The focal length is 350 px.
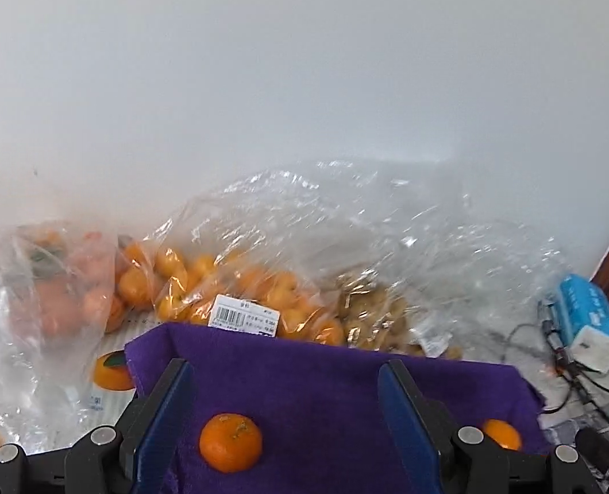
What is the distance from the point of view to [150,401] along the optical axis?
0.270 feet

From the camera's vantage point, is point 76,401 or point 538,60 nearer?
point 76,401

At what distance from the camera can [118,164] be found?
0.309 meters

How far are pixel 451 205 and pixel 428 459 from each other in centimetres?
32.6

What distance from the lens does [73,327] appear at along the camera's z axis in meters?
0.214

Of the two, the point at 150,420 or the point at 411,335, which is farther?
the point at 411,335

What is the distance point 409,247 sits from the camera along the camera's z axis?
1.122ft

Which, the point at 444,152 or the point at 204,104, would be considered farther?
the point at 444,152

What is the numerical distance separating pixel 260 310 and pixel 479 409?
8.65 inches

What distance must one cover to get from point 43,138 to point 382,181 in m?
0.346

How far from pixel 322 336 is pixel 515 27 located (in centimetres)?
37.7

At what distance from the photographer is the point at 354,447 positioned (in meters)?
0.230

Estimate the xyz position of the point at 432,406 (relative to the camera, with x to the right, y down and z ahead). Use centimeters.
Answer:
(3.5, 4.2, 8.3)

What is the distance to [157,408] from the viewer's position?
79 millimetres

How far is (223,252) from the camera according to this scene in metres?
0.302

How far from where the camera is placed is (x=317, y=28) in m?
0.267

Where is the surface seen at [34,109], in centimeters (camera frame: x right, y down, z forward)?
(-26.4, -14.5, 25.7)
